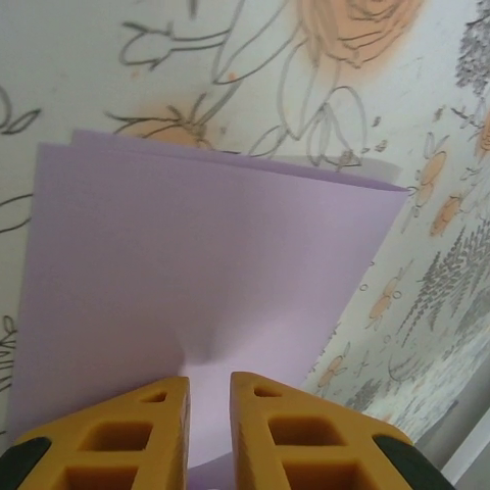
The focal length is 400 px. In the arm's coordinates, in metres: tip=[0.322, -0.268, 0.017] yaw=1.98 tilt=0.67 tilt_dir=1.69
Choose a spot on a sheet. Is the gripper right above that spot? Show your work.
Sheet: pixel (186, 245)
Where the gripper would land: (193, 376)
Gap right in the image ≈ 0.000 m
Gap up in the image ≈ 0.039 m
Image right, in the arm's axes = (cos(yaw), sin(yaw)) = (cos(1.98), sin(1.98)) = (-0.398, 0.917)
Image up, in the arm's axes = (-sin(yaw), cos(yaw)) = (-0.917, -0.398)
Move = gap right × image right + gap up × image up = 0.000 × (-0.398, 0.917) + 0.039 × (-0.917, -0.398) = (-0.036, -0.016) m
Goal = tip + move = (0.322, -0.268) + (-0.036, -0.016) = (0.286, -0.284) m
Length of the move = √((-0.036)² + (-0.016)²) = 0.039 m
Lined up (within 0.02 m)? 0.039 ≥ 0.02, so no
